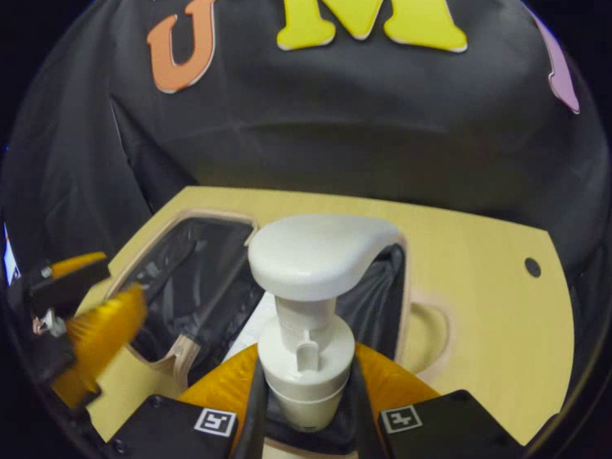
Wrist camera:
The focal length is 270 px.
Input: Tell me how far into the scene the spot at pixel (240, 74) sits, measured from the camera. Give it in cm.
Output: 47.7 cm
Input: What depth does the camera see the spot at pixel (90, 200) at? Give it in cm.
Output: 61.7 cm
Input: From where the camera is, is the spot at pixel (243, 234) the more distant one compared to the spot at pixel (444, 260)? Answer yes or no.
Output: yes
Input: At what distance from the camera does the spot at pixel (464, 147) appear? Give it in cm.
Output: 48.9 cm
